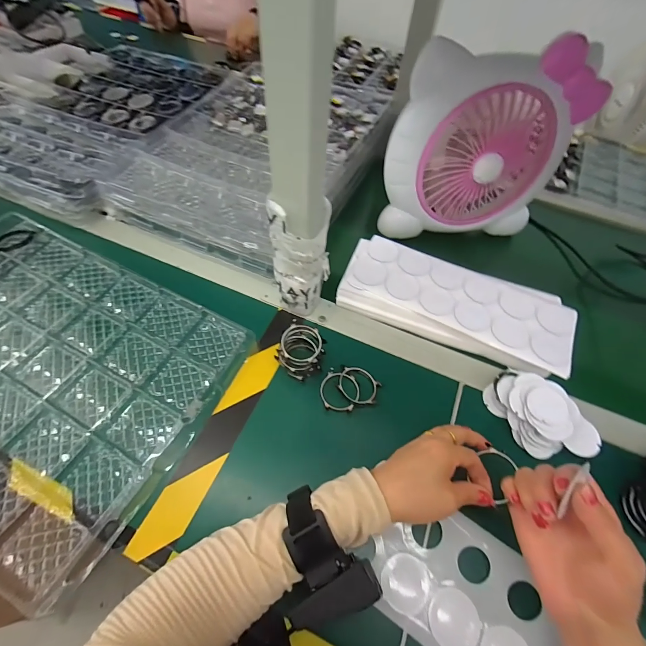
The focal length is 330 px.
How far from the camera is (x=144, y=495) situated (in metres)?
0.315

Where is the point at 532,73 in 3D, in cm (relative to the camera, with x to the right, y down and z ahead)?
(25.0, -29.8, 39.9)

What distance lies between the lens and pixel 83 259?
0.471 metres

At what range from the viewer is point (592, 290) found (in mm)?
561

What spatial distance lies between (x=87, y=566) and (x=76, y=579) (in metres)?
0.011

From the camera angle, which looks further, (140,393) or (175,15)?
(175,15)

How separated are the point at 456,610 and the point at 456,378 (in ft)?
0.740

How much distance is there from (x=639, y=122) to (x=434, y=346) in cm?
90.8

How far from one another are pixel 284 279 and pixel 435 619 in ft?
1.161

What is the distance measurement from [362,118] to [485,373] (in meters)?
0.492

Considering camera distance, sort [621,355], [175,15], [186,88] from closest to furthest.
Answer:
[621,355]
[186,88]
[175,15]

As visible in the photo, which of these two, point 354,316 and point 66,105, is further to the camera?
point 66,105

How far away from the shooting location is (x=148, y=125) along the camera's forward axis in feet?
1.803

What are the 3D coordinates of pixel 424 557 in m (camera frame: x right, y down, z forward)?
(0.095, 0.218, 0.311)

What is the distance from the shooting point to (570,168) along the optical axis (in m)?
0.686

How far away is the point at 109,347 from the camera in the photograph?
405 mm

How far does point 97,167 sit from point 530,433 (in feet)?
2.246

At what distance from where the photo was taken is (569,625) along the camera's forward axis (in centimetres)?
24.2

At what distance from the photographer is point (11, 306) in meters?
0.422

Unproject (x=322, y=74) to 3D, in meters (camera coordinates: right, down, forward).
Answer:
(0.000, -0.173, 0.233)

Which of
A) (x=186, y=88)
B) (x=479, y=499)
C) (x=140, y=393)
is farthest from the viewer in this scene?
(x=186, y=88)

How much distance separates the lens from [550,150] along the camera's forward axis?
18.04 inches

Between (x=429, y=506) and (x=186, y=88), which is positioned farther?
(x=186, y=88)
